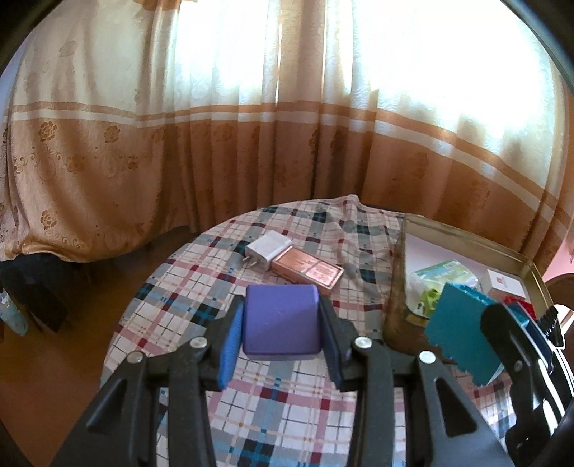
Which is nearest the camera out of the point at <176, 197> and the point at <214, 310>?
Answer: the point at <214, 310>
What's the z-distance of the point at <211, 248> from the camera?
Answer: 27.1 cm
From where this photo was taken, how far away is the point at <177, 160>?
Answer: 99.3 cm
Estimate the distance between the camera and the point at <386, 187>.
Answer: 53.7 cm
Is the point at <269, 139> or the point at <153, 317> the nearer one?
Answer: the point at <153, 317>
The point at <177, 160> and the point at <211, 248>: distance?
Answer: 96.1 cm
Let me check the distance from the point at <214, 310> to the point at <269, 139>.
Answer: 61.4 cm
